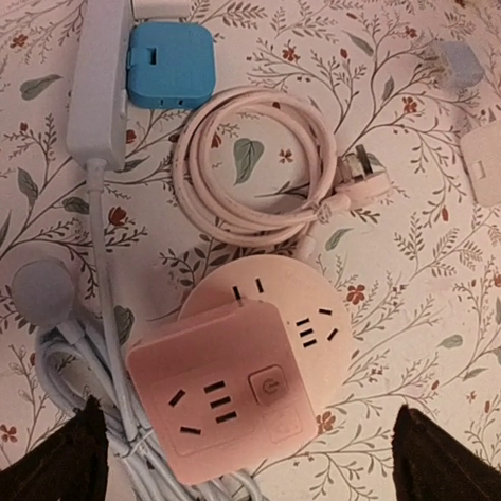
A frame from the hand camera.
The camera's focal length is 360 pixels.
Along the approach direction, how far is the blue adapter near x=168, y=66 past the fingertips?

Roughly 6.9 inches

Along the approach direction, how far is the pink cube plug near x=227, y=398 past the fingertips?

Roughly 1.0 inches

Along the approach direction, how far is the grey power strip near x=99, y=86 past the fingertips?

Roughly 5.2 inches

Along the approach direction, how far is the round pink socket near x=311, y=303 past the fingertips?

Roughly 4.0 inches

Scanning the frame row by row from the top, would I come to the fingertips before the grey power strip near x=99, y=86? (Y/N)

N

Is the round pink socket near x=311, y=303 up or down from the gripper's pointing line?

Down

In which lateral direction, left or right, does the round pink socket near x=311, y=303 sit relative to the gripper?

Right

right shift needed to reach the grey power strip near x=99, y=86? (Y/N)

N

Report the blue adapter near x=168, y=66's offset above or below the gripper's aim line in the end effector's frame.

Up 4.1 inches

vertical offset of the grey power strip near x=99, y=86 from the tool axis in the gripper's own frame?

Up 3.7 inches

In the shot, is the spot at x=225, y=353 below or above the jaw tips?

Above

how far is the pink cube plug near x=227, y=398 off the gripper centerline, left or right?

Left 0.3 inches

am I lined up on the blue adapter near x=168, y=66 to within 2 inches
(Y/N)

N

